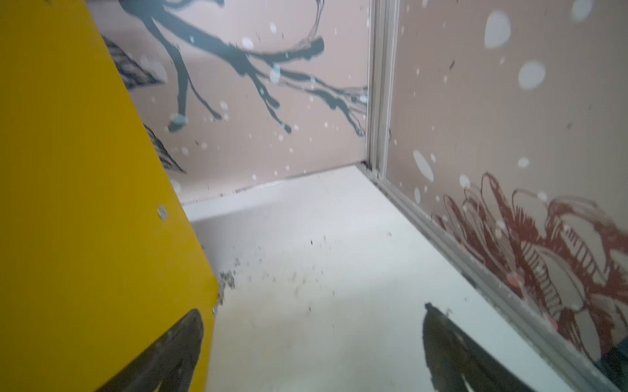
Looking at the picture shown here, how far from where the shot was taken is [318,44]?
1.381ft

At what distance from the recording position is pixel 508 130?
0.251 meters

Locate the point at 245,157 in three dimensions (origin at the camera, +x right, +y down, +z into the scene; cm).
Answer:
(-14.8, -7.2, 48.4)

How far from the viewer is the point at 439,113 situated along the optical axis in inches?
13.41

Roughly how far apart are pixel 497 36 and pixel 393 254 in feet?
0.862

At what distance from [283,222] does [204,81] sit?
0.937ft

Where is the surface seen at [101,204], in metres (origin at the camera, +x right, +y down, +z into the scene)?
(-0.117, 0.006, 0.122)

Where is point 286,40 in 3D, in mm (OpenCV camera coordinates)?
(-50, -263, 406)

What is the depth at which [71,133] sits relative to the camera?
0.111 m

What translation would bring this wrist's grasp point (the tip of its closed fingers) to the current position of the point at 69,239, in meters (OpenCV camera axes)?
(-0.110, -0.030, 0.007)

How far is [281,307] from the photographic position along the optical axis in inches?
9.97

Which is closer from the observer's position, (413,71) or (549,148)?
(549,148)

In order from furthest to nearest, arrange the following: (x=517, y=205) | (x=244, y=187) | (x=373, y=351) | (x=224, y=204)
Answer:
(x=244, y=187), (x=224, y=204), (x=517, y=205), (x=373, y=351)

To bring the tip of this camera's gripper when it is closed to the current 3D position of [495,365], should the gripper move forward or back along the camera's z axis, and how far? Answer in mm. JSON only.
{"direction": "back", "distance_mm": 31}

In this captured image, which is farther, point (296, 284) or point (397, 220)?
point (397, 220)

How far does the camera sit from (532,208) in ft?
0.809

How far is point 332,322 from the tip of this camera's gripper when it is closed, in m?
0.164

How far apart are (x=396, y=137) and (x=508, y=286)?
0.979 feet

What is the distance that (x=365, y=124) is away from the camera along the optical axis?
52.0cm

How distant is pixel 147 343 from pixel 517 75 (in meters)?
0.388

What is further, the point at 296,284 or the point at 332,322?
the point at 296,284

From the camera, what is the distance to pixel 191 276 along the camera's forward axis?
213 mm

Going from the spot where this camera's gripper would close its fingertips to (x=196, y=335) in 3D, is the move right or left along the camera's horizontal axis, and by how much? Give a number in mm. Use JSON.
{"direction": "left", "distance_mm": 46}

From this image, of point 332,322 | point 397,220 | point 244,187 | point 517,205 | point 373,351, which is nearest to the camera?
point 373,351

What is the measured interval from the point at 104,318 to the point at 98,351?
1.3 cm

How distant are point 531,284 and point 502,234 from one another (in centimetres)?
5.9

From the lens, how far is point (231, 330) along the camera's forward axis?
23.7cm
